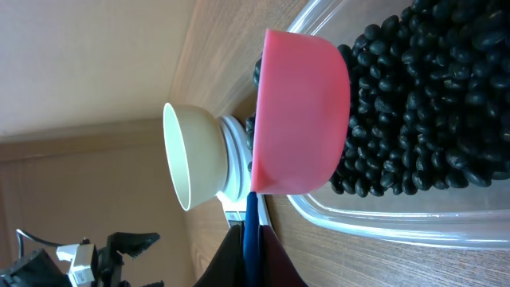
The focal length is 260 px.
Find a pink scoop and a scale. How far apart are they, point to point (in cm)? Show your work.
Pink scoop: pixel (304, 100), depth ≈ 10.2 cm
Scale: pixel (233, 194), depth ≈ 39.2 cm
Difference across the image ≈ 10.7 cm
Depth difference = 39.2 − 10.2 = 29.0 cm
Total distance = √(difference across the image² + depth difference²) = √(10.7² + 29.0²) = 30.9 cm
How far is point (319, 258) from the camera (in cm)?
28.3
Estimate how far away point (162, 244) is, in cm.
105.1
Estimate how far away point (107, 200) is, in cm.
101.4
